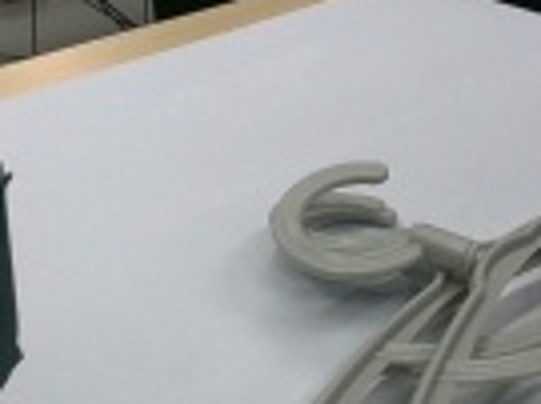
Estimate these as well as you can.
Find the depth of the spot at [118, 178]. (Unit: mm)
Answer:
430
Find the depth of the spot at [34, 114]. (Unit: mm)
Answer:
494
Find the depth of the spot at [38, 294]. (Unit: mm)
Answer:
348
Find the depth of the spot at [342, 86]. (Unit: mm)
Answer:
530
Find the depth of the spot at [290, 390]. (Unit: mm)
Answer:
304
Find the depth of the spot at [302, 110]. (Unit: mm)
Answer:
504
